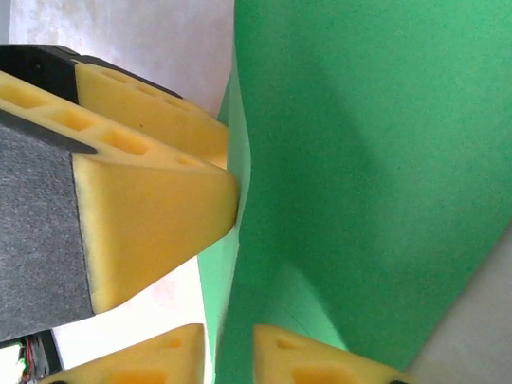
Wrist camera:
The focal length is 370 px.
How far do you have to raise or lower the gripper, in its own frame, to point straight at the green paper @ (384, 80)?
6.0 cm up.
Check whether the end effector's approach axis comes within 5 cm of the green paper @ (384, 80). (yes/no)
No.
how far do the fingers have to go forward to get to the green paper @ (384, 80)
2.2 cm.
